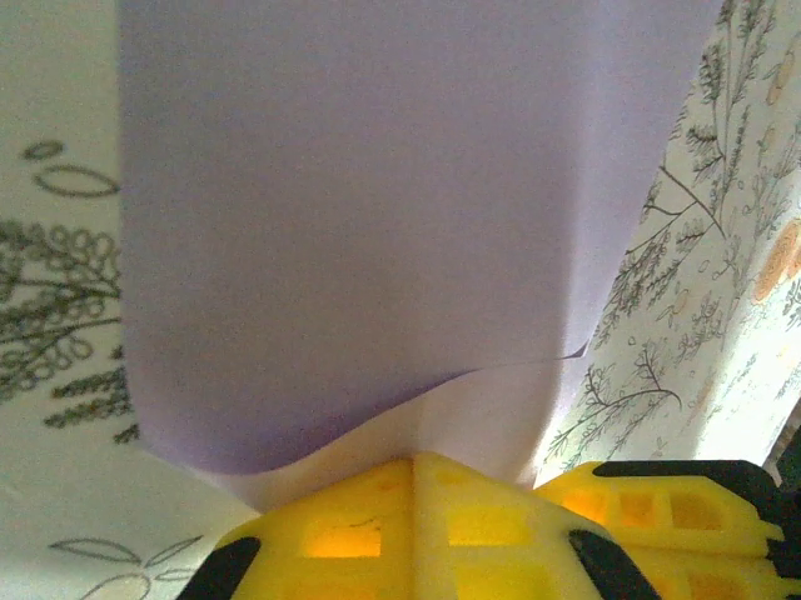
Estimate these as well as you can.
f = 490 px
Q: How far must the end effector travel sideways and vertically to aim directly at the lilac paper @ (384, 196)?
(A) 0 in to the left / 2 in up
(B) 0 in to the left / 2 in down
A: (A)
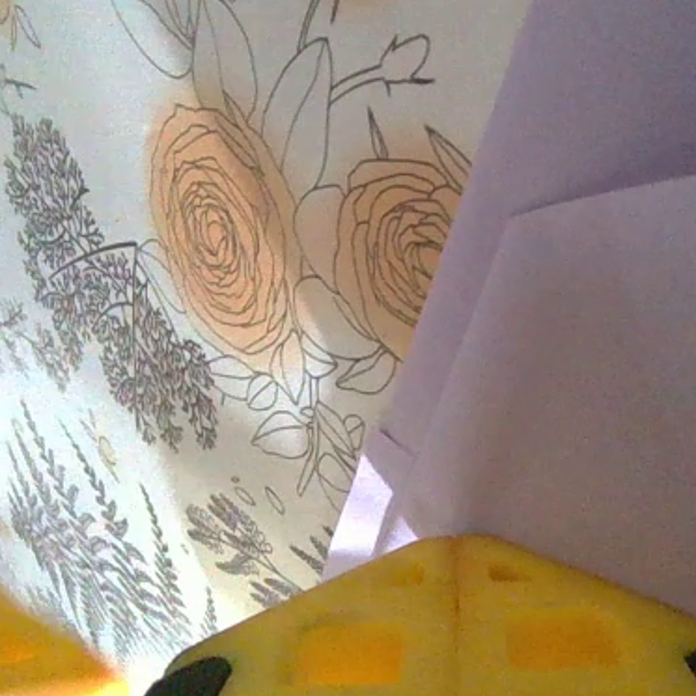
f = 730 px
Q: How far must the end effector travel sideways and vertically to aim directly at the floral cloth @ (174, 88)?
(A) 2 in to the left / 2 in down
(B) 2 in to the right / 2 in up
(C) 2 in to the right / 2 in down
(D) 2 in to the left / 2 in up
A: (D)
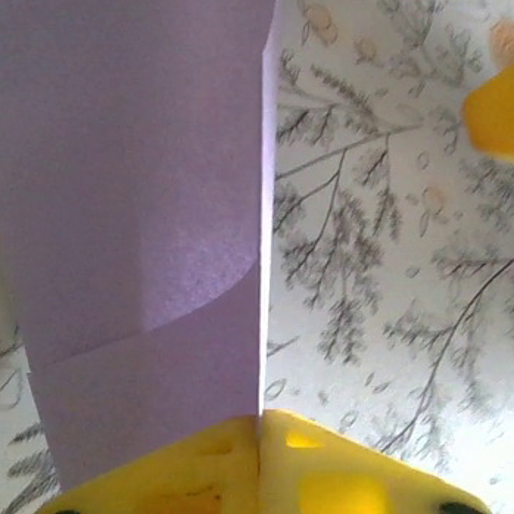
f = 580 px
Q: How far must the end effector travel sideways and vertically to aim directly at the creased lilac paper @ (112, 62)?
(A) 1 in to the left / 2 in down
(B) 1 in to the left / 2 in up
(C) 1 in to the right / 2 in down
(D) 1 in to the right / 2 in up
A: (B)
